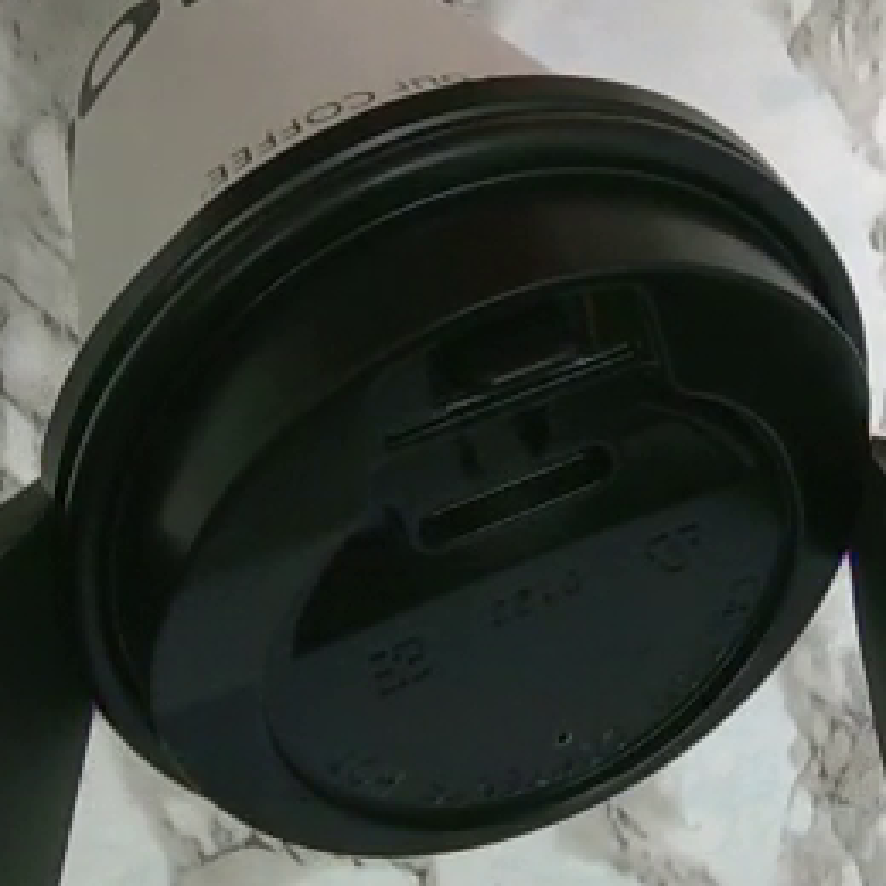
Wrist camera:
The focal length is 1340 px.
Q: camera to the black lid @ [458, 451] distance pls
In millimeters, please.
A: 119 mm
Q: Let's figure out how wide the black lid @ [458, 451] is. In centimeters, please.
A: 7.6 cm
